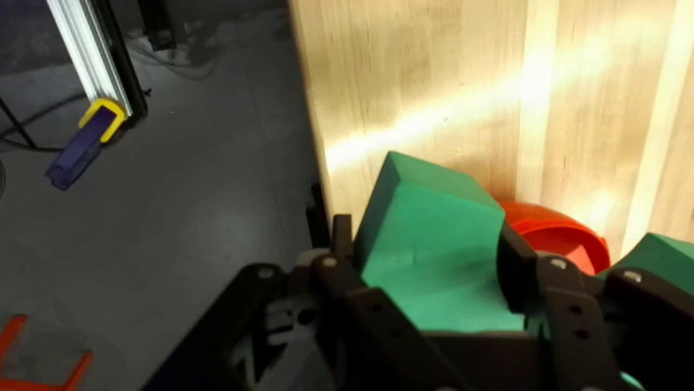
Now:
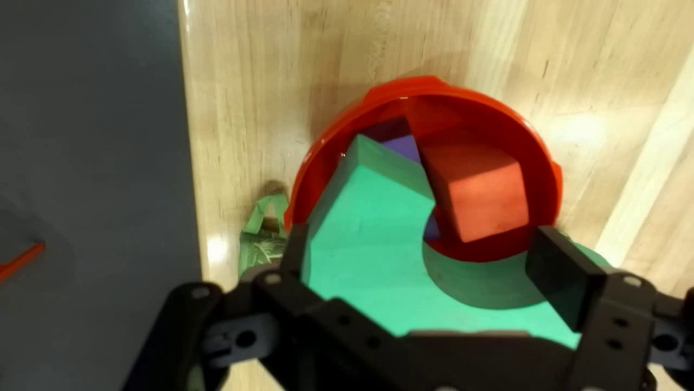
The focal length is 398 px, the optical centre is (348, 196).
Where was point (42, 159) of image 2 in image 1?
[72, 276]
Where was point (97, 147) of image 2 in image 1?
[122, 249]
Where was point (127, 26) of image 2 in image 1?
[125, 136]
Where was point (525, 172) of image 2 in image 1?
[585, 249]
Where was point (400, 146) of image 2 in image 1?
hidden
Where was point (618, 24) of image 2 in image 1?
[602, 127]
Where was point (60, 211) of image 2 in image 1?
[100, 318]
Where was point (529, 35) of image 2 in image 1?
[551, 149]
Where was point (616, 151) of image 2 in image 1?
[619, 194]
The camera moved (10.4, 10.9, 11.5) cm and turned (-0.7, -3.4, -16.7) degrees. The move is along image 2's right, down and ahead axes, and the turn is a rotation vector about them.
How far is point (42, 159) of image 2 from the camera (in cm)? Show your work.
Match in image 1: (72, 276)
Lens distortion: small
Without the rotation = (72, 276) rotated by (0.7, 3.4, 16.7) degrees = (96, 192)
Parallax in x = 96 - 42 = 54 px
Pixels from centre = 96 - 348 = -252 px
Depth = (focal length * move right - pixels from centre * move ahead) / parallax = (398 * 10.4 - (-252) * 11.5) / 54 = (4139.2 - (-2898)) / 54 = 7037.2 / 54 = 130.3 cm
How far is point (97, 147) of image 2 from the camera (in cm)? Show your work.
Match in image 1: (122, 249)
Lens distortion: small
Without the rotation = (122, 249) rotated by (0.7, 3.4, 16.7) degrees = (147, 181)
Parallax in x = 147 - 97 = 50 px
Pixels from centre = 147 - 348 = -201 px
Depth = (focal length * move right - pixels from centre * move ahead) / parallax = (398 * 10.4 - (-201) * 11.5) / 50 = (4139.2 - (-2311.5)) / 50 = 6450.7 / 50 = 129.0 cm
